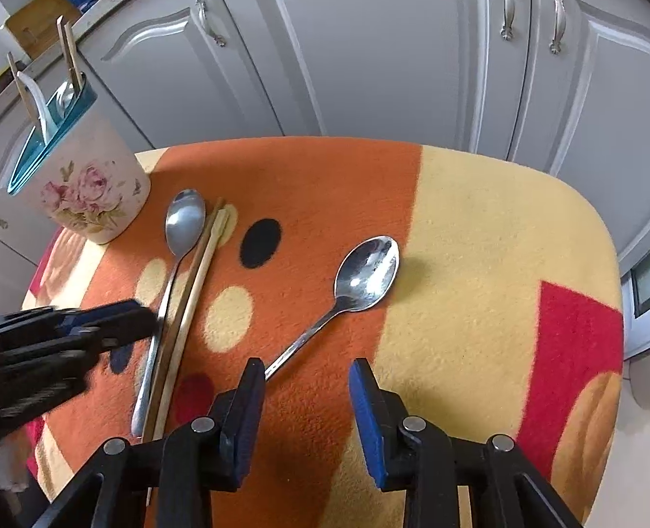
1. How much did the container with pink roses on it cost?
The photo can't show what the container cost, so I can't tell.
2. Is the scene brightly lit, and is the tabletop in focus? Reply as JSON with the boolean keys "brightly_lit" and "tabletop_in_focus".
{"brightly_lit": true, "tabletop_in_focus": true}
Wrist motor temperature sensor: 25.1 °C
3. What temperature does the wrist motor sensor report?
25.1 °C
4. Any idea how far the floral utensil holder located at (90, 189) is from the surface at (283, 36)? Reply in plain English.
The floral utensil holder located at (90, 189) and the surface at (283, 36) are 15.0 in apart.
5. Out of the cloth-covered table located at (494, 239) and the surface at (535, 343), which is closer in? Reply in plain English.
Comparing how far the cloth-covered table located at (494, 239) and the surface at (535, 343) are from the camera, the nearer is the surface at (535, 343).
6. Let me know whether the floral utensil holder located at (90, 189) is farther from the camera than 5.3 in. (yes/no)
yes
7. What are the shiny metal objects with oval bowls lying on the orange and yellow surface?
They are metal spoons.
